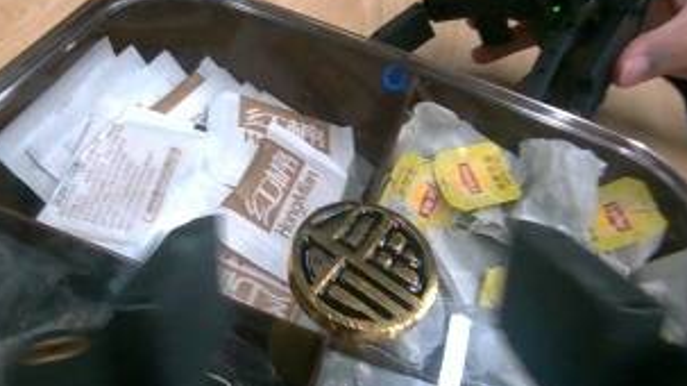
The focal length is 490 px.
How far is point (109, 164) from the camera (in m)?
0.178
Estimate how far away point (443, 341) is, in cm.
15.5
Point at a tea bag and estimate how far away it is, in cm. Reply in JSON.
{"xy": [291, 182], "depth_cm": 19.2}
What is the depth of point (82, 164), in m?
0.176
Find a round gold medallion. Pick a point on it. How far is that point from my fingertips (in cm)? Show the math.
Where the fingertips would meet: pixel (359, 271), depth ≈ 11.4 cm
Round gold medallion: pixel (361, 266), depth ≈ 10.5 cm
Ahead = object depth − fingertip depth = 10.5 − 11.4 = -0.9 cm
Right of the fingertips ≈ 0.0 cm
Down from the fingertips ≈ -0.2 cm
Distance = √(ahead² + right² + down²) = √((-0.9)² + 0.0² + (-0.2)²) = 0.9 cm
